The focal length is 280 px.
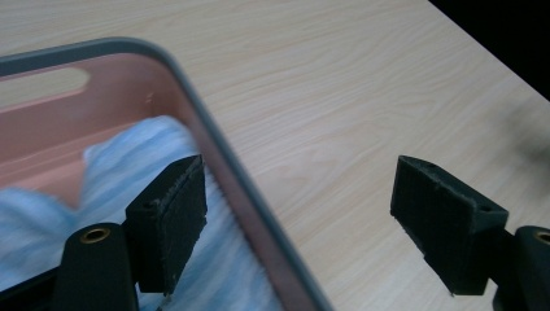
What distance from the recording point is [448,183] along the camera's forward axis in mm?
76

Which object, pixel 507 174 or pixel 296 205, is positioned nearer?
pixel 296 205

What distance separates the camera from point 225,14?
382 millimetres

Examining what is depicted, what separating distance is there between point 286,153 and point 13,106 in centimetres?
22.1

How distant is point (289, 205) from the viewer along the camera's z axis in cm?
26.1

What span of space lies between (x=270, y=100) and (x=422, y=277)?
234 mm

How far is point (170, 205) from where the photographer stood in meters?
0.071

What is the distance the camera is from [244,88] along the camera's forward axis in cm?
32.3

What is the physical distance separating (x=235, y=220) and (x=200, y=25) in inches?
10.90

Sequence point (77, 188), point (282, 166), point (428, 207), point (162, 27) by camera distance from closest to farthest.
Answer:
1. point (428, 207)
2. point (77, 188)
3. point (282, 166)
4. point (162, 27)

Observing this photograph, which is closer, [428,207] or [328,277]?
[428,207]

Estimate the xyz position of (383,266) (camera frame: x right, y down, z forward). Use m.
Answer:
(0.099, 0.101, 0.252)

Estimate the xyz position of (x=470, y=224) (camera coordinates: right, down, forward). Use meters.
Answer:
(0.047, 0.017, 0.066)

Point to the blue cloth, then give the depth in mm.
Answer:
[130,169], 199 mm

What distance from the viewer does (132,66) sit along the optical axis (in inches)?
8.82

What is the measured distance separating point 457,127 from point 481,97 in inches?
3.91

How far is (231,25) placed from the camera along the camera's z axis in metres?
0.374

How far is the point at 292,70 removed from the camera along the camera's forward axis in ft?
1.167
